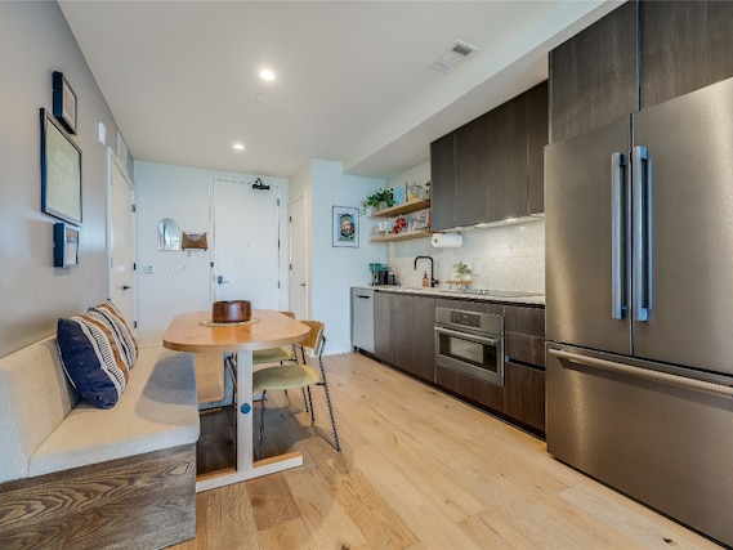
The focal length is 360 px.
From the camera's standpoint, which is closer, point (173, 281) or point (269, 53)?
point (269, 53)

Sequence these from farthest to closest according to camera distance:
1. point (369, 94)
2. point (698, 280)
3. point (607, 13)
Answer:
point (369, 94) > point (607, 13) > point (698, 280)

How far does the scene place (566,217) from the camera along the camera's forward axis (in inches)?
76.3

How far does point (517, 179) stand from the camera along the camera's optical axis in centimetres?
271

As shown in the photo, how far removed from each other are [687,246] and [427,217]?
2712mm

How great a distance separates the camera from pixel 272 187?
18.6ft

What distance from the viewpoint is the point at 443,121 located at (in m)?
3.17

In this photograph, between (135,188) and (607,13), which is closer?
(607,13)

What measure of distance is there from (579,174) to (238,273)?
4698mm

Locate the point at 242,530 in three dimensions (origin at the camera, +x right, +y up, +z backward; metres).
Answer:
(-0.52, -1.07, -1.55)

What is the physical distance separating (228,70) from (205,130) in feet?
4.41

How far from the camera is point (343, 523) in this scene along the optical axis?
1.58 meters

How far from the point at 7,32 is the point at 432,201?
301 cm

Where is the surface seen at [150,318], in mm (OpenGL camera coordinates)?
(-2862, -581, -4970)

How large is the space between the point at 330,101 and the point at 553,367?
2692 mm

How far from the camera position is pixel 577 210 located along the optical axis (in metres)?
1.88

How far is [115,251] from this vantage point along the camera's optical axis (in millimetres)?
3571

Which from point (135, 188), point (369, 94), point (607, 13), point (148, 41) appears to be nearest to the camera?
point (607, 13)

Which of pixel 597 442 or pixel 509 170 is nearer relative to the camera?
pixel 597 442

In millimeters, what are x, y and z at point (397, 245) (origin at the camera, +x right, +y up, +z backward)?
(432, 405, -4970)

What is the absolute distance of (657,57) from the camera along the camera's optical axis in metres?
1.59

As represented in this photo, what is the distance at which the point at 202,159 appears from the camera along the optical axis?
4840 millimetres

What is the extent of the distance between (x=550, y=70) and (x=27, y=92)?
267cm
